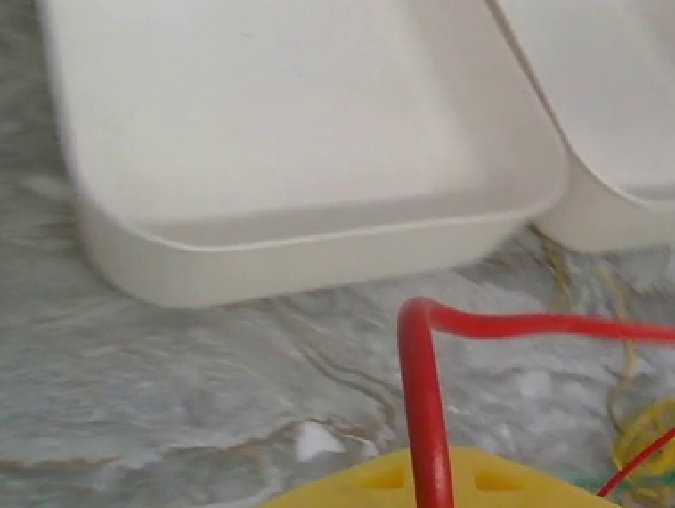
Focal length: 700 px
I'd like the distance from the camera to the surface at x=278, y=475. 326 mm
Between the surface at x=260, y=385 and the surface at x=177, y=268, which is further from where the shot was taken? the surface at x=260, y=385
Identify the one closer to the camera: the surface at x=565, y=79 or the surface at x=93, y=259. the surface at x=93, y=259
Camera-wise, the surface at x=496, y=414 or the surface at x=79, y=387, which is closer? the surface at x=79, y=387
